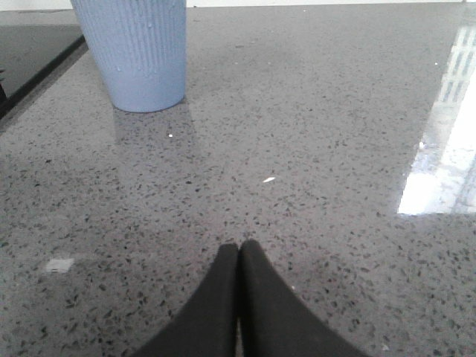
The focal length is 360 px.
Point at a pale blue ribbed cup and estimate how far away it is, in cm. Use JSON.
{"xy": [134, 37], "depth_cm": 22.5}
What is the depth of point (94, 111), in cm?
27.1
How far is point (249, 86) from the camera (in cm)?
30.1
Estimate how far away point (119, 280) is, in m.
0.15
